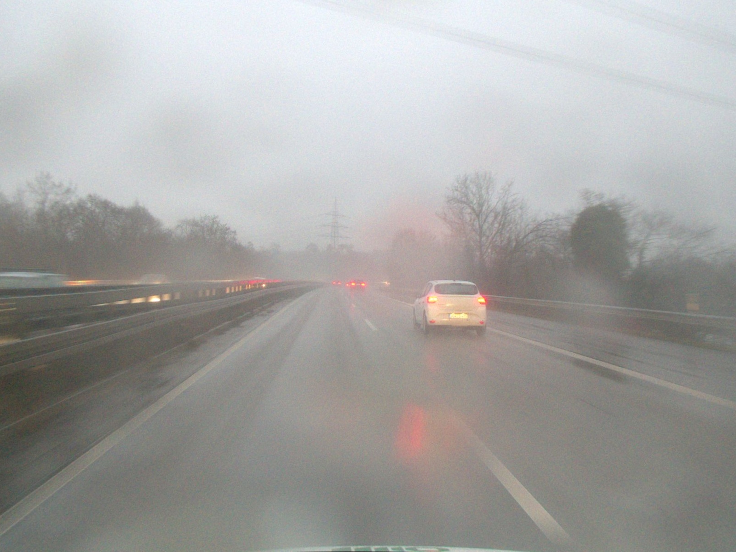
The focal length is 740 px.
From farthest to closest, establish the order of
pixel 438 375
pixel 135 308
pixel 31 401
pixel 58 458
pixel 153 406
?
1. pixel 438 375
2. pixel 135 308
3. pixel 153 406
4. pixel 31 401
5. pixel 58 458

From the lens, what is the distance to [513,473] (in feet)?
19.7

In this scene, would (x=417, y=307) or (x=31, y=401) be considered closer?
(x=31, y=401)

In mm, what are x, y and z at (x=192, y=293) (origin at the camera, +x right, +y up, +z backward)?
(-4853, -462, -20475)

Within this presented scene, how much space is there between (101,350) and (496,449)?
347 inches

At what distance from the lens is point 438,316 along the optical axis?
1945 centimetres

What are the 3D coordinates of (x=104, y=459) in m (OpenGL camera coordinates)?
(-2.22, -1.47, -6.22)

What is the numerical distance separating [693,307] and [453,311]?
21.3 feet

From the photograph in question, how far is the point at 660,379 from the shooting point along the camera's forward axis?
1194 centimetres

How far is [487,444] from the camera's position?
23.2 ft

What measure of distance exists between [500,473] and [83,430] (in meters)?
3.95

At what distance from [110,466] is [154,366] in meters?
6.40

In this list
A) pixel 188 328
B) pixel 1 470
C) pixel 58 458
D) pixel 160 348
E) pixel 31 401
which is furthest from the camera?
pixel 188 328

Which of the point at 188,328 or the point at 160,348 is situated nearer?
the point at 160,348

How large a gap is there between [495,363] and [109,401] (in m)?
12.3

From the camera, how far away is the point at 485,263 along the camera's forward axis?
63.7 feet

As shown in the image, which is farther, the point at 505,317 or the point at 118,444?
the point at 505,317

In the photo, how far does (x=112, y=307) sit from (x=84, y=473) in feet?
22.9

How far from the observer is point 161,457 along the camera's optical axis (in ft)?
20.9

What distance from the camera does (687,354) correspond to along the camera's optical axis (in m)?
20.3

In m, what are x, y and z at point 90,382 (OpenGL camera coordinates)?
(-3.57, -1.31, -9.49)

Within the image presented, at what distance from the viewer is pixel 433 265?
19551mm

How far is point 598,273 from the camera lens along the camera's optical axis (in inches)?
1437
